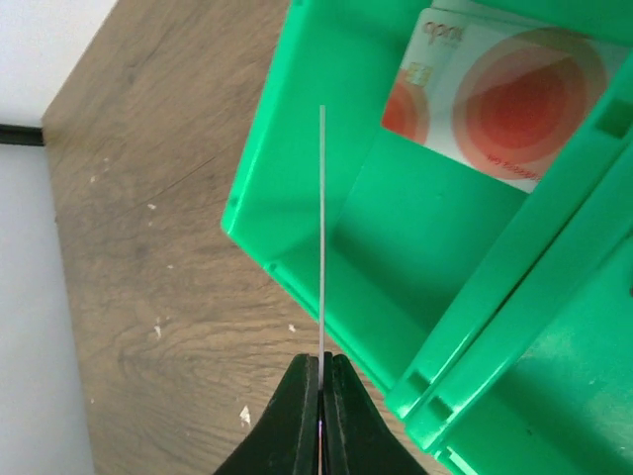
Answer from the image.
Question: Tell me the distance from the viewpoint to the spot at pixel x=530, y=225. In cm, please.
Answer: ~9.7 centimeters

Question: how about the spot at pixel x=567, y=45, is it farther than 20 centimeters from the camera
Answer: No

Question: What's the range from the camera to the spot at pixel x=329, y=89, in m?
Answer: ~0.173 meters

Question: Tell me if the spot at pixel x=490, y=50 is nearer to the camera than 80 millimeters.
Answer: No

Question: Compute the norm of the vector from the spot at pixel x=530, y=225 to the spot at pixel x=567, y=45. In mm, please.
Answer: ~82 millimeters

